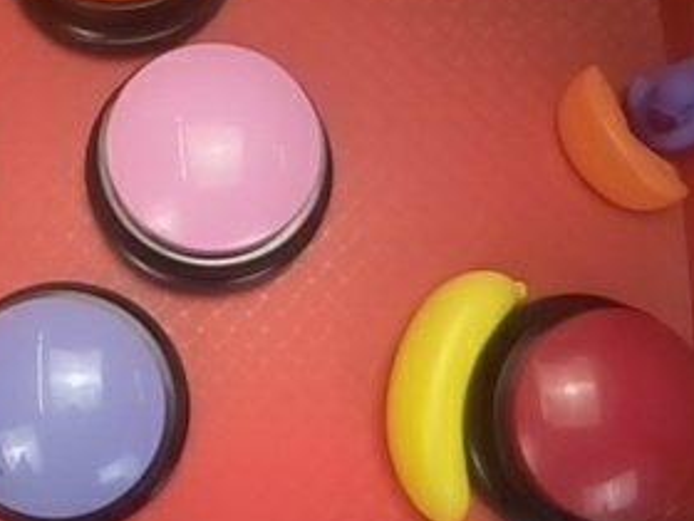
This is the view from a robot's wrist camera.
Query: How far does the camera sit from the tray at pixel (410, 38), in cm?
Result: 33.0
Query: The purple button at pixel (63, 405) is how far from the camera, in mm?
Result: 237
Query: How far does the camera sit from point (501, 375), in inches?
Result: 10.8
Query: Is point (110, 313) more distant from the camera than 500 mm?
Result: no
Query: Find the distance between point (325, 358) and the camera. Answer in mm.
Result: 296
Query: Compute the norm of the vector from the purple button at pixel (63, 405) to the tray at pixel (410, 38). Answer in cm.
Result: 19.1
